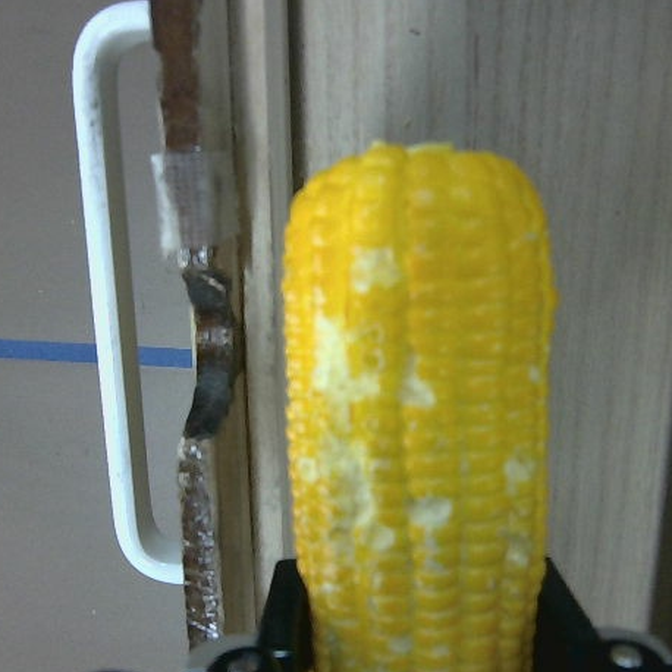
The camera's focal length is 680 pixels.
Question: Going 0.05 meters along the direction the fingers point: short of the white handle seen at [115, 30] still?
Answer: Nope

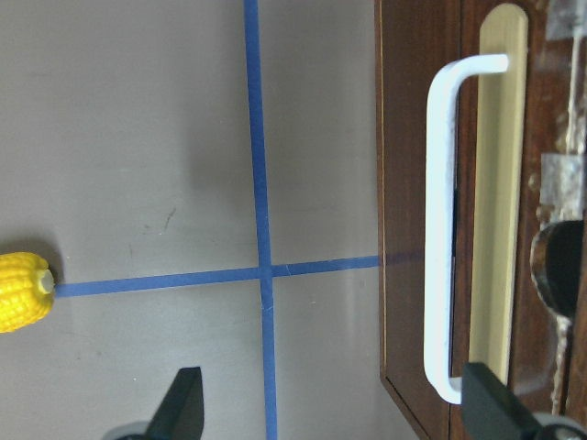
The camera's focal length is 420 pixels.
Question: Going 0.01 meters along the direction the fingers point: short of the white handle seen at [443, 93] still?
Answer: Yep

